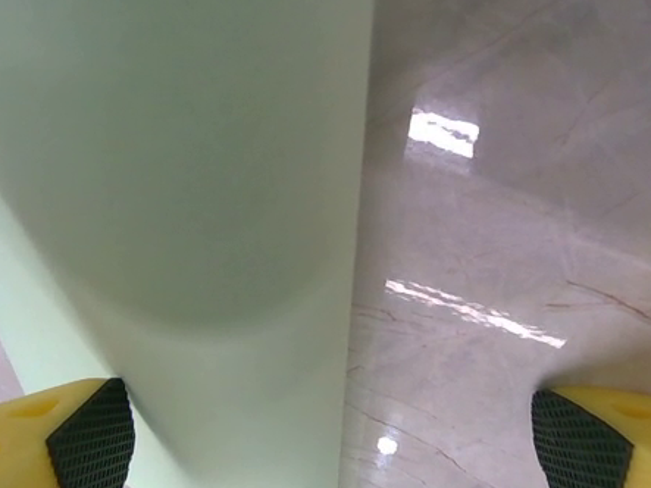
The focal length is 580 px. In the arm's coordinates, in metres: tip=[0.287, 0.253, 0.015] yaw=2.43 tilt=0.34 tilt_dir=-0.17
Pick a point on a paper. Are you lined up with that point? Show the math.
Paper: at (146, 84)
Going straight down, the gripper lands at: (351, 368)
Offset right in the image ≈ -0.026 m
Offset up in the image ≈ 0.052 m
Image right, in the arm's axes = (cos(yaw), sin(yaw)) = (cos(2.43), sin(2.43)) = (-0.757, 0.653)
Image up, in the arm's axes = (-sin(yaw), cos(yaw)) = (-0.653, -0.757)
Move = offset right × image right + offset up × image up = -0.026 × (-0.757, 0.653) + 0.052 × (-0.653, -0.757) = (-0.014, -0.056) m
Target = tip + move = (0.287, 0.253) + (-0.014, -0.056) = (0.273, 0.197) m
Distance to move = √((-0.014)² + (-0.056)²) = 0.058 m
Lined up (within 0.02 m)? 0.058 ≥ 0.02, so no
